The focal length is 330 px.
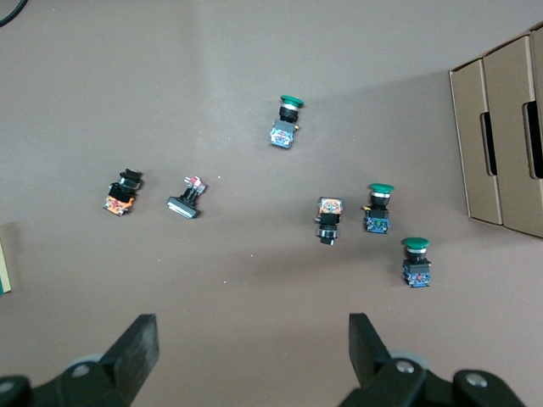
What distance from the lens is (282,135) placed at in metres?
0.516

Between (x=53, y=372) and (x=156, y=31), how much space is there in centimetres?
64.2

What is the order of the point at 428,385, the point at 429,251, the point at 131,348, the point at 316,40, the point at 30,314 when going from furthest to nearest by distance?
the point at 30,314 → the point at 429,251 → the point at 316,40 → the point at 131,348 → the point at 428,385

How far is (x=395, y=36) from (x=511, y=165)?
262mm

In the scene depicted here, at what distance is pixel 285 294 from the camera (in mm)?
575

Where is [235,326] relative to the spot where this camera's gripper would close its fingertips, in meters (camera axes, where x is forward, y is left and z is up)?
(0.423, 0.058, -0.159)

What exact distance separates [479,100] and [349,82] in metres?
0.189

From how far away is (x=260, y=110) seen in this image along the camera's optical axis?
1.761ft

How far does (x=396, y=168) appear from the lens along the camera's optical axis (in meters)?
0.542

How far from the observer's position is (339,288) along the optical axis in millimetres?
571

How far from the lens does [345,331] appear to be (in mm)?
580

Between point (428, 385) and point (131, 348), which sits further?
point (131, 348)

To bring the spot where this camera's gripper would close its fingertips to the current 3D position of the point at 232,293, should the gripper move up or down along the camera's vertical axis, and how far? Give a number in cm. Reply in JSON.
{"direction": "down", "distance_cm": 9.7}

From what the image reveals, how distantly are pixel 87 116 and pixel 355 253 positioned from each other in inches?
20.00

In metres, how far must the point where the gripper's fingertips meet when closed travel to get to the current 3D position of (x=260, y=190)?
0.399

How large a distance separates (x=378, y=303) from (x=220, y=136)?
39.6 cm

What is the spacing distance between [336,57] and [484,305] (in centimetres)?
49.2

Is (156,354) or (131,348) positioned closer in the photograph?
(131,348)

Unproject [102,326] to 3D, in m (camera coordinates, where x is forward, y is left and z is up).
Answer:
(0.595, 0.313, -0.222)

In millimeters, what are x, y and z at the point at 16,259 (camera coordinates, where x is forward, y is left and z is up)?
(583, 462, -99)

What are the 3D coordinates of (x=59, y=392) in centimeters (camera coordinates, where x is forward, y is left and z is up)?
(9.8, 6.4, -5.6)

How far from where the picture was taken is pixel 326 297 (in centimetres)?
57.3

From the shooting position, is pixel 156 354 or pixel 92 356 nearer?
pixel 156 354

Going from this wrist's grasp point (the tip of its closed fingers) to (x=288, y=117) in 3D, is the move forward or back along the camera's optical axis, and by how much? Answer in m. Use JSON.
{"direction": "forward", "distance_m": 0.354}

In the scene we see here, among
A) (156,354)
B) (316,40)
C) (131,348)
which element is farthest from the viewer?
(316,40)

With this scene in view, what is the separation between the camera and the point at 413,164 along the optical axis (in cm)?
54.0

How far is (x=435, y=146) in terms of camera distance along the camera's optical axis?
21.07 inches
